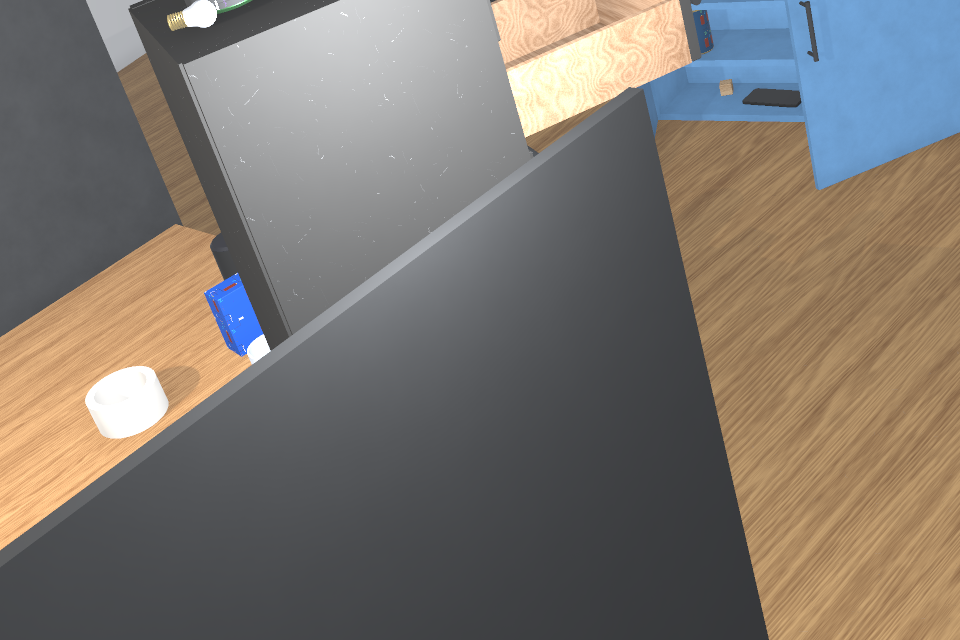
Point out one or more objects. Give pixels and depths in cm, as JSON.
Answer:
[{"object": "bulb", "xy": [193, 16], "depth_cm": 143.4}]

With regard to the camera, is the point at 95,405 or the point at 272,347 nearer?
the point at 272,347

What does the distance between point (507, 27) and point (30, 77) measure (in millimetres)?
913

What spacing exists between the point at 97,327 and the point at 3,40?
1.524ft

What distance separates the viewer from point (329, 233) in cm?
150.0

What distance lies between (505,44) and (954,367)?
127.7 cm

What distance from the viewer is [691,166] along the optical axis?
11.630ft

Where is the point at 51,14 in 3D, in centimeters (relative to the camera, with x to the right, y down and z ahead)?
(-67.5, -48.1, 228.1)

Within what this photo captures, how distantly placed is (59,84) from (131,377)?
57.0 cm

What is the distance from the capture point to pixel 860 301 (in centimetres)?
287.9

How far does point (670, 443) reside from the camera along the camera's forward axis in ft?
5.64

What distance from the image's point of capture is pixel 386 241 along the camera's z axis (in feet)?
5.02

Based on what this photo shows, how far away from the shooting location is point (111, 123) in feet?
7.86

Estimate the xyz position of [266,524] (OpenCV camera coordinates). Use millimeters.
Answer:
(-192, 184, 1306)

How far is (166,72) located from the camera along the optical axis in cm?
150.5

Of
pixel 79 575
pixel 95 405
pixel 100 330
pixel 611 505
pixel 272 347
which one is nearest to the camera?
pixel 79 575

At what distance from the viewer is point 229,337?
2.07m

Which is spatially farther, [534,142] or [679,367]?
[534,142]
